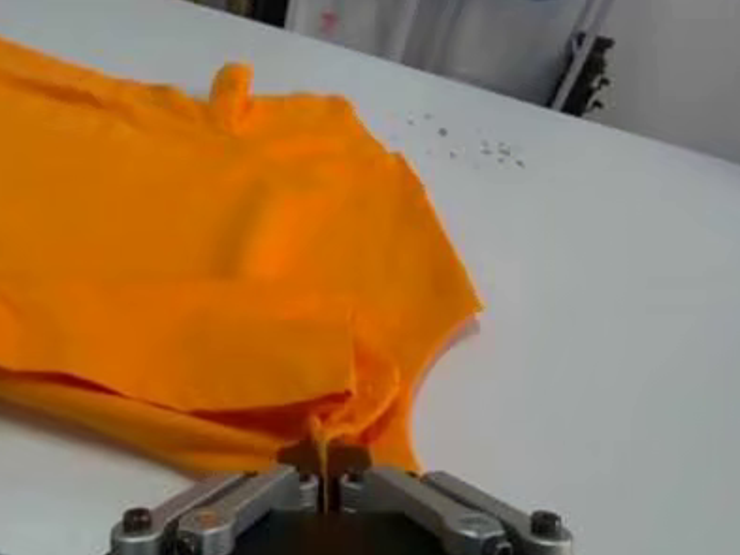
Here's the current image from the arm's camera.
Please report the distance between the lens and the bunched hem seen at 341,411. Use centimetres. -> Somewhere near 26.0 cm.
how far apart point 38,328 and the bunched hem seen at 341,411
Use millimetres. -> That's roughly 131 mm.
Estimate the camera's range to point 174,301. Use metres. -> Looks like 0.271 m.
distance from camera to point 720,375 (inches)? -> Around 14.6 in.
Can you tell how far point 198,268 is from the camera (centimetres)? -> Point 198,268 sits about 30.7 cm away.
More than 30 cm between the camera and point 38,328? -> No.
